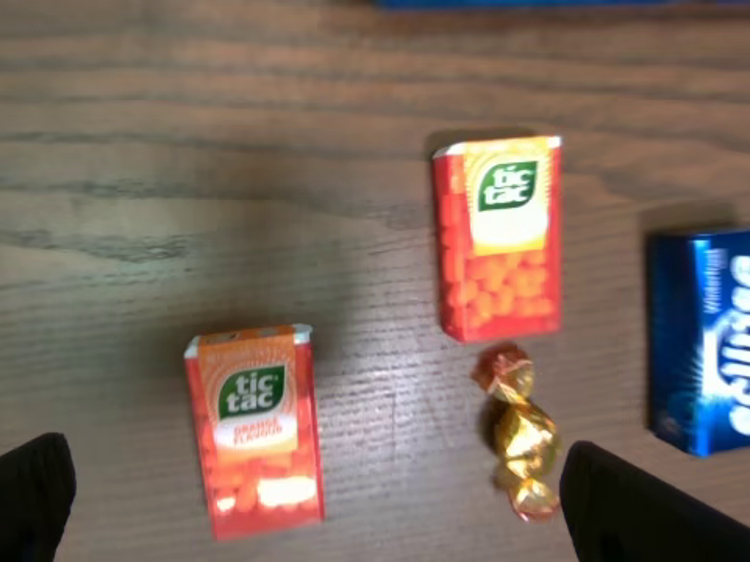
- Please report the distance between the fingertips and the blue gum pack. Answer in centimeters. No need to be exact.
- Around 16 cm to the blue gum pack.
- Please report the distance between the fingertips and the orange rectangular plastic mint box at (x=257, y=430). Answer in centimeters. No need to be exact.
- Around 6 cm to the orange rectangular plastic mint box.
- Please report the distance between the fingertips and the gold foil-wrapped candy. Answer in centimeters. No need to be exact.
- Around 11 cm to the gold foil-wrapped candy.
